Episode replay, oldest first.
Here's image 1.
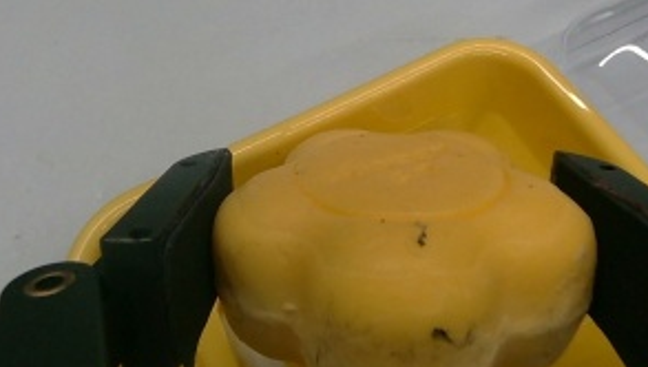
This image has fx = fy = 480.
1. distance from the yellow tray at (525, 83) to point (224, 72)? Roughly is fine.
A straight line from the yellow tray at (525, 83) to point (224, 72) would be 103 millimeters long.
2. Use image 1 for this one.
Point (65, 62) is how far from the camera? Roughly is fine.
Point (65, 62) lies at roughly 181 millimeters from the camera.
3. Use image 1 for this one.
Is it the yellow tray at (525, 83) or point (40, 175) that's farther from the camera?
From the camera's viewpoint, the farther of the yellow tray at (525, 83) and point (40, 175) is point (40, 175).
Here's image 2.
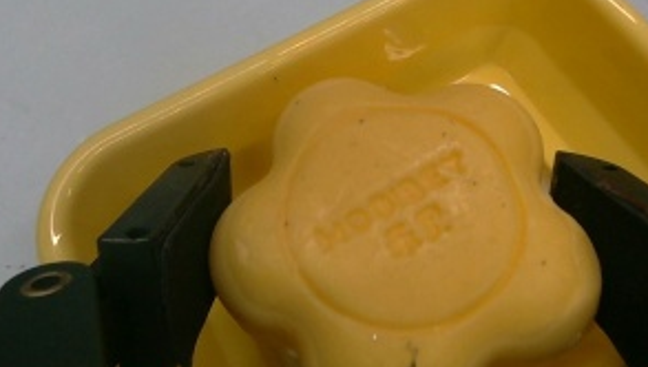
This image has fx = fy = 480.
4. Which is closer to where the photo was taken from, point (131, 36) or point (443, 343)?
Out of point (131, 36) and point (443, 343), closest to the camera is point (443, 343).
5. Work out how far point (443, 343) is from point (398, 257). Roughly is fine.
In the real scene, point (443, 343) and point (398, 257) are separated by 14 millimeters, point to point.
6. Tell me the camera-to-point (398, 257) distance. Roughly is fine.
Seen from the camera, point (398, 257) lies at a depth of 75 millimeters.
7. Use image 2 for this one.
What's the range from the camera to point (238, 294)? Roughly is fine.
Point (238, 294) is at a depth of 80 millimeters.
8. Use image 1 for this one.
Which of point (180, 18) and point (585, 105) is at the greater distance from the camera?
Of point (180, 18) and point (585, 105), the more remote from the camera is point (180, 18).
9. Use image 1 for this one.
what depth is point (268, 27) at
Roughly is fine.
Point (268, 27) sits 181 millimeters from the camera.
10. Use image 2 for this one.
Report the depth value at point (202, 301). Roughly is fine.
Point (202, 301) appears at a camera distance of 78 millimeters.
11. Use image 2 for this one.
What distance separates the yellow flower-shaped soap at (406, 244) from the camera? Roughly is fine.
From the lens, the yellow flower-shaped soap at (406, 244) is about 75 millimeters away.
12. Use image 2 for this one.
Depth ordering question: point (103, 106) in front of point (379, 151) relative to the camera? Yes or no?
No.
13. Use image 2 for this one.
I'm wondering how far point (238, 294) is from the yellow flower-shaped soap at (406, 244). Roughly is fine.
Straight-line distance, the yellow flower-shaped soap at (406, 244) to point (238, 294): 29 millimeters.
